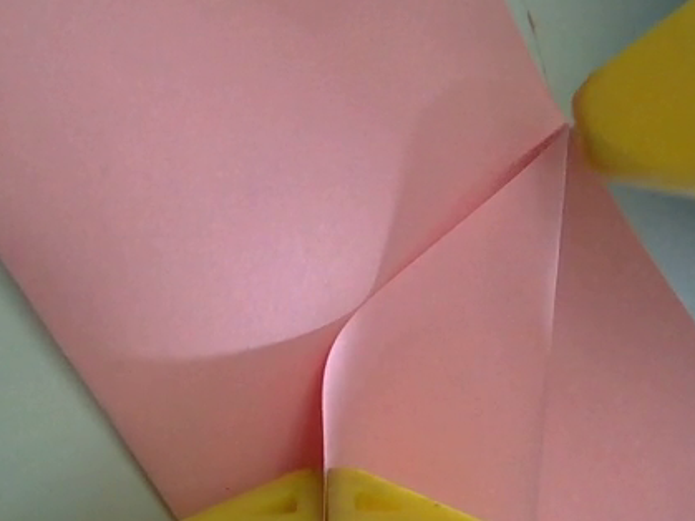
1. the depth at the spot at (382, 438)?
About 4.0 in
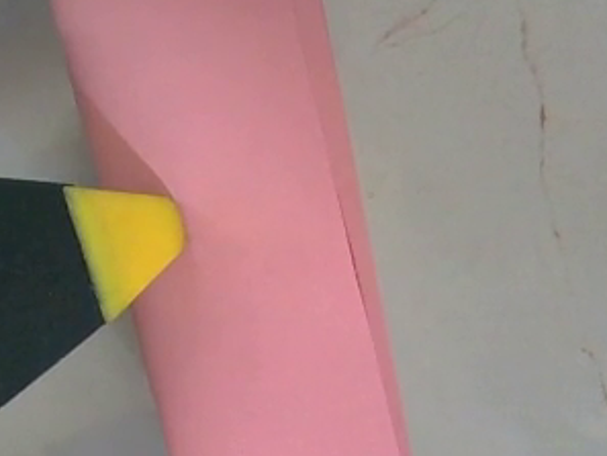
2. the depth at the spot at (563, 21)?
About 6.1 in
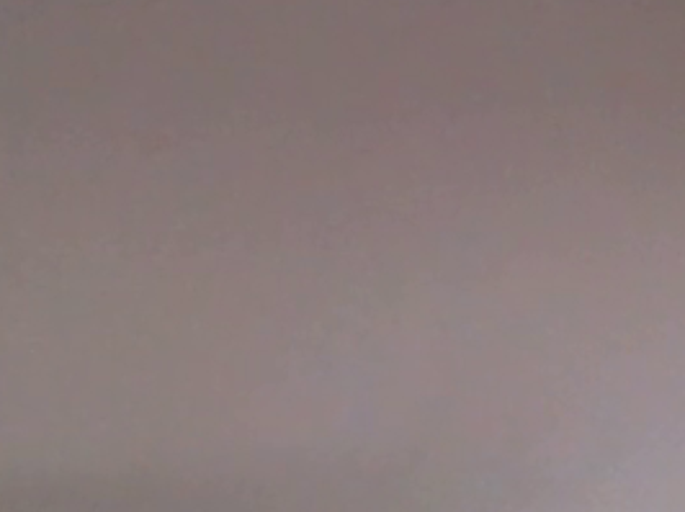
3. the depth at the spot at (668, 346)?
About 4.6 in
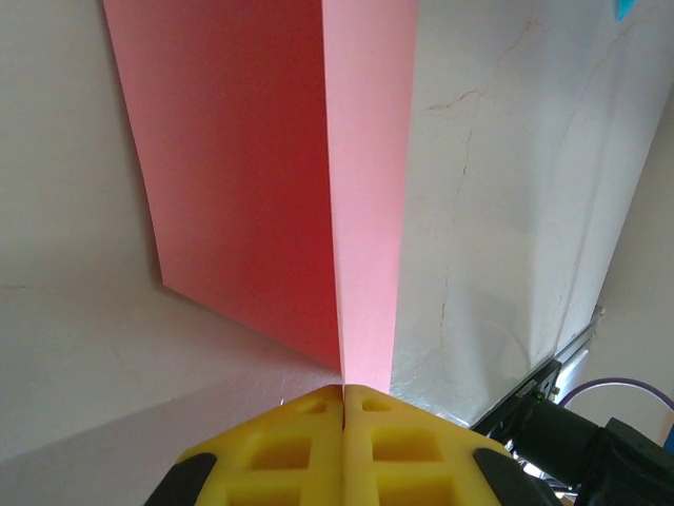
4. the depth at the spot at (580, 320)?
About 20.0 in
